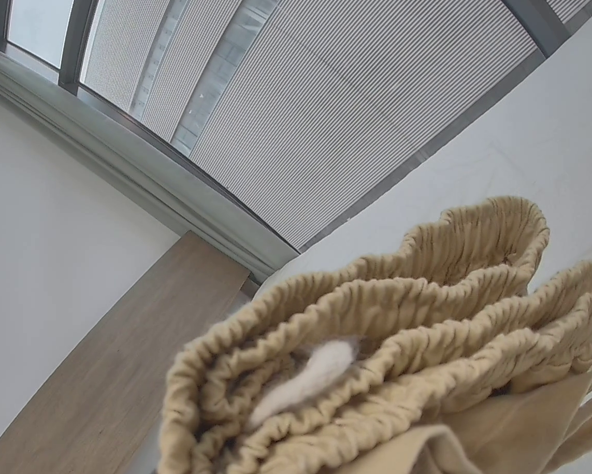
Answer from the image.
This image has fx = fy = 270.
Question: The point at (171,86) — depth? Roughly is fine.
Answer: 1098 millimetres

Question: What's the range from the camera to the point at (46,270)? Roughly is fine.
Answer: 768 millimetres

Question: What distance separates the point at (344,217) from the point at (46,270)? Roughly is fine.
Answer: 1274 millimetres

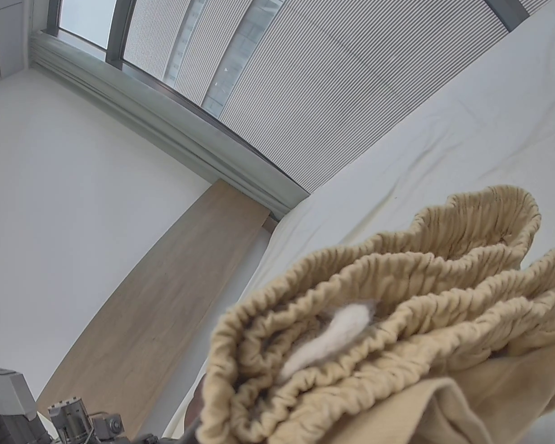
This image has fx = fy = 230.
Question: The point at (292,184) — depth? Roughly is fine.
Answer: 1332 millimetres

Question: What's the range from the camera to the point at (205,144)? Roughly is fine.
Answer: 1263 millimetres

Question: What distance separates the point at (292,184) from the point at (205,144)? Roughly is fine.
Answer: 530 millimetres

